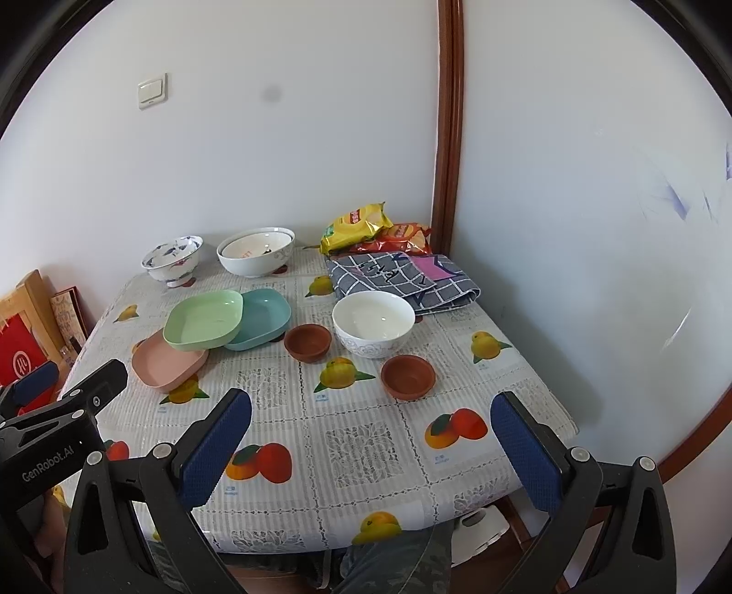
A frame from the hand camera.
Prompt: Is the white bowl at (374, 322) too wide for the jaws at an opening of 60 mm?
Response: yes

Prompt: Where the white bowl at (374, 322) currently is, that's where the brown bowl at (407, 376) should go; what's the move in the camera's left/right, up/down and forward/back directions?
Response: left: 44 mm, up: 70 mm, forward: 73 mm

